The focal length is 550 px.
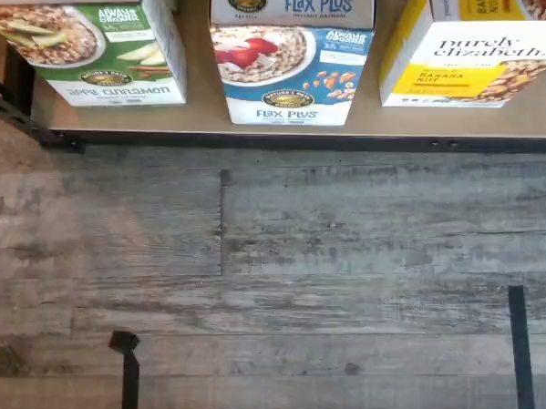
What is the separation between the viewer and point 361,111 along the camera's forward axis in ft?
2.01

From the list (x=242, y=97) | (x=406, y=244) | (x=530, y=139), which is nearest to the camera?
(x=242, y=97)

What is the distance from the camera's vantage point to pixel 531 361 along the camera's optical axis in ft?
2.11

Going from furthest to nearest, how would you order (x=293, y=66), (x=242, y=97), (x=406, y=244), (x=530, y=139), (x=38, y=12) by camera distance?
(x=406, y=244), (x=530, y=139), (x=242, y=97), (x=293, y=66), (x=38, y=12)

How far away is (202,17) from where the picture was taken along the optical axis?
632 millimetres

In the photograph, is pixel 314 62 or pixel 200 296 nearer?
pixel 314 62

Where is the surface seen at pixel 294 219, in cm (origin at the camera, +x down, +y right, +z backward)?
(1.8, 2.7, -67.4)

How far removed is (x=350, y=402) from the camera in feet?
2.10

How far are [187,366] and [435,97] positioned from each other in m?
0.41

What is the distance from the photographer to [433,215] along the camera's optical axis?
67.1 centimetres

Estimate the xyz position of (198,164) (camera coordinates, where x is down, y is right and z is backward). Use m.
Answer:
(-0.050, -0.094, -0.688)

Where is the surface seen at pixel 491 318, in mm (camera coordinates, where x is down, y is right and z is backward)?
(135, 258, -650)

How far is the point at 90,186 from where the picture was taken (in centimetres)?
68.8

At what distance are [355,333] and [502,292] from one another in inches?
7.13

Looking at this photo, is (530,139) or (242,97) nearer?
(242,97)

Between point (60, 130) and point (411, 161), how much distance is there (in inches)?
16.34

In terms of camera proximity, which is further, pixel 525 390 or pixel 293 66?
pixel 525 390

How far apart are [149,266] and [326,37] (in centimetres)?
37.0

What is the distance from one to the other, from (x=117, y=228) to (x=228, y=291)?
0.520 ft

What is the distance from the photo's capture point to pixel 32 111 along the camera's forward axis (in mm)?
618

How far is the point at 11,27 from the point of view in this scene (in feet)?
1.46

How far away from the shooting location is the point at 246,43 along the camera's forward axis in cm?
43.9

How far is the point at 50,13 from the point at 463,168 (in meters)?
0.49
